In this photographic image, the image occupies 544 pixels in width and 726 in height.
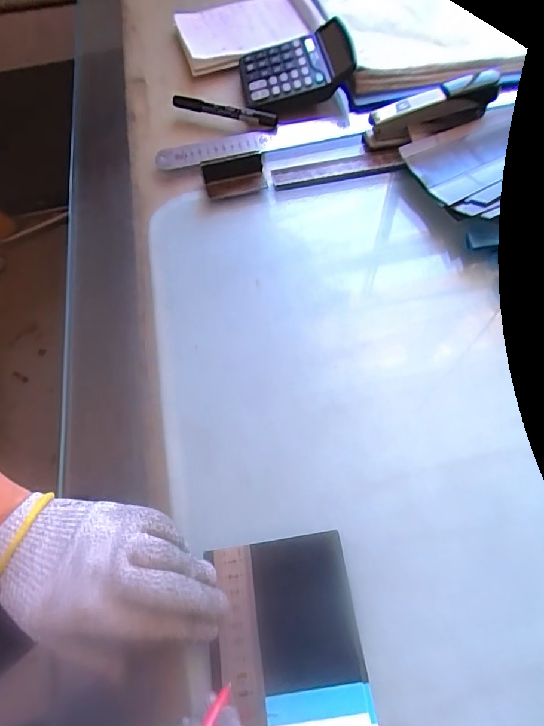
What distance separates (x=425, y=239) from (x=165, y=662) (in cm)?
46.7

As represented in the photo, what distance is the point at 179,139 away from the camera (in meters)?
0.612

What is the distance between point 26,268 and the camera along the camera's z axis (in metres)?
1.559

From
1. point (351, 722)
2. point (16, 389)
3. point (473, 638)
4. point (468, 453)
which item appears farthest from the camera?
point (16, 389)

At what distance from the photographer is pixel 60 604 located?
27.8cm

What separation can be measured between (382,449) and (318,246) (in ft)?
0.771

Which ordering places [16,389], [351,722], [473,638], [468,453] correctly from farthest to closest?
1. [16,389]
2. [468,453]
3. [473,638]
4. [351,722]

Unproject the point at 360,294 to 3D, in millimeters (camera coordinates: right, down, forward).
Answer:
(92, -72, 460)

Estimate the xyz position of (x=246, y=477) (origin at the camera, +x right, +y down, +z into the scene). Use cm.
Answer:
(-2.1, 9.6, 36.8)

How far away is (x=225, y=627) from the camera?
301 millimetres

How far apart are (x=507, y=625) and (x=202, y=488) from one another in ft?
0.803

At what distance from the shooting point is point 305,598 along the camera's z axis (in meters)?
0.317

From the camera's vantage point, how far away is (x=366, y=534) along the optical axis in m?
0.341

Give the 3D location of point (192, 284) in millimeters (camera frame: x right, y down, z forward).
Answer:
(-86, -84, 471)

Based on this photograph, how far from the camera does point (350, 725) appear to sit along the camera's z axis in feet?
0.909

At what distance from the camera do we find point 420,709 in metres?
0.287

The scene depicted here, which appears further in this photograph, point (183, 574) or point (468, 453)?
point (468, 453)

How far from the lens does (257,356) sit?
42.4cm

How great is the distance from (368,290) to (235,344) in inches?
5.97

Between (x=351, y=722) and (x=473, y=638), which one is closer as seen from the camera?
(x=351, y=722)

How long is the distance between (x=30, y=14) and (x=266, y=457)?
4.657 ft

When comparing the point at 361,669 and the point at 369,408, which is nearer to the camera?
the point at 361,669

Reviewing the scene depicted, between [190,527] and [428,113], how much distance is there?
21.32 inches
